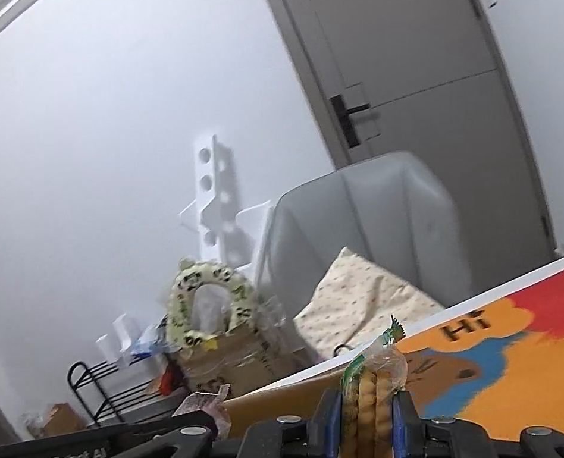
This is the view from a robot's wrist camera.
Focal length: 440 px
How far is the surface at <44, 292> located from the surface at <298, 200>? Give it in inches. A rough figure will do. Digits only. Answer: 67
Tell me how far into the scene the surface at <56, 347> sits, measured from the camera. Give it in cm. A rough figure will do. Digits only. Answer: 219
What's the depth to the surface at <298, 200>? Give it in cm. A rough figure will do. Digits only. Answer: 113
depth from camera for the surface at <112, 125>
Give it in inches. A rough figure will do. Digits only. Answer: 77
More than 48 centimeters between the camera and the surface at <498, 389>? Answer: No.
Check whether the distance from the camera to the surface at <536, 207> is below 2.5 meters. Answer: Yes.
